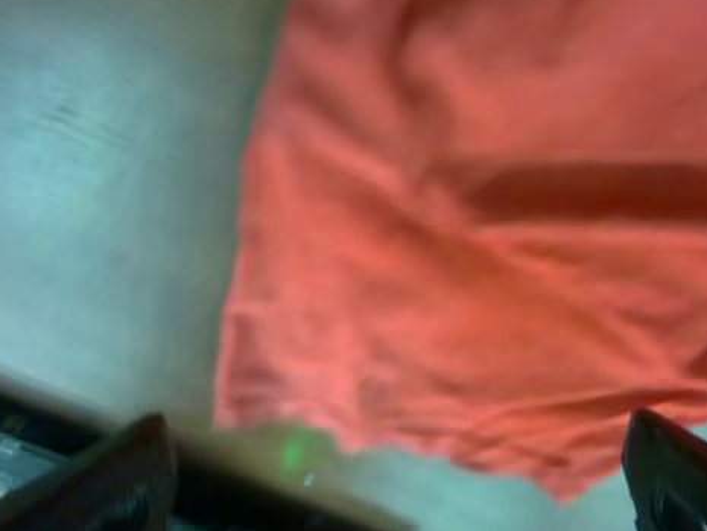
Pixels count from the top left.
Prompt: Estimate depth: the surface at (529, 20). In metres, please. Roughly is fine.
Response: approx. 0.13 meters

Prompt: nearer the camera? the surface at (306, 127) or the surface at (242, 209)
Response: the surface at (306, 127)

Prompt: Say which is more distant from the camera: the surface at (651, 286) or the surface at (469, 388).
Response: the surface at (469, 388)

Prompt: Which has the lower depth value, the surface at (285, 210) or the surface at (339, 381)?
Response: the surface at (285, 210)

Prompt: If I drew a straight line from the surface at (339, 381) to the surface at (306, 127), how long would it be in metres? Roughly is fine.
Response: approx. 0.12 meters

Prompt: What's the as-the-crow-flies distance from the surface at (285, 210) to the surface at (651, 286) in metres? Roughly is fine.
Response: approx. 0.14 meters

